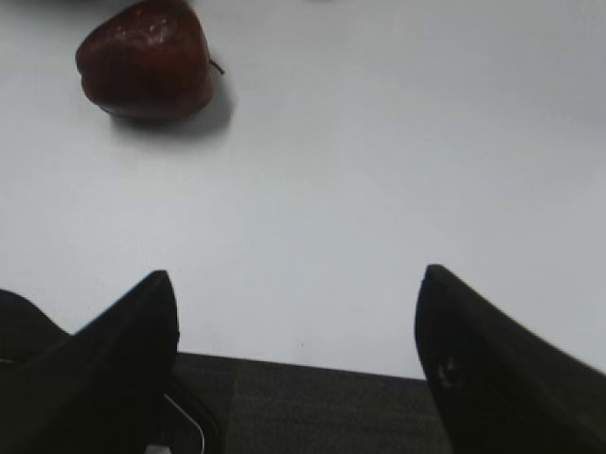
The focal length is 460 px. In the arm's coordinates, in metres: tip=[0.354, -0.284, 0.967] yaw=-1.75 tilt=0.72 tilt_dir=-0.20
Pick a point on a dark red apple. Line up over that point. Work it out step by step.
Dark red apple: pixel (148, 61)
Going straight down, the gripper lands at: (290, 332)
Error right in the image ≈ -0.081 m
Error up in the image ≈ 0.148 m
Image right, in the arm's axes = (cos(yaw), sin(yaw)) = (cos(-1.75), sin(-1.75)) = (-0.178, -0.984)
Image up, in the arm's axes = (-sin(yaw), cos(yaw)) = (0.984, -0.178)
Move = error right × image right + error up × image up = -0.081 × (-0.178, -0.984) + 0.148 × (0.984, -0.178) = (0.160, 0.053) m
New position = tip + move = (0.354, -0.284) + (0.160, 0.053) = (0.514, -0.231) m
Length of the move = √(0.160² + 0.053²) = 0.169 m
Lined up before the move (within 0.02 m)? 0.169 ≥ 0.02, so no
